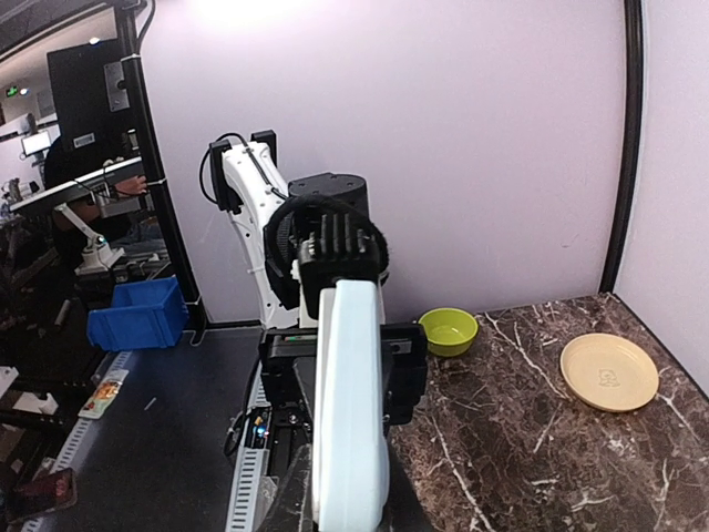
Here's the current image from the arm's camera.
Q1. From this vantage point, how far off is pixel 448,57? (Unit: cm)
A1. 60.0 cm, roughly.

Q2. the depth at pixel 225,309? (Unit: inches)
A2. The depth is 33.1 in.

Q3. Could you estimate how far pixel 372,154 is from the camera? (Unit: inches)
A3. The depth is 27.1 in.

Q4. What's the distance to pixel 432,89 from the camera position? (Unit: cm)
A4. It's 63.0 cm away.

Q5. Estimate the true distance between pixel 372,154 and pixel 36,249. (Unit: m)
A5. Roughly 3.984 m in a straight line.

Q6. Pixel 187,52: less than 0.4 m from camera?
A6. no

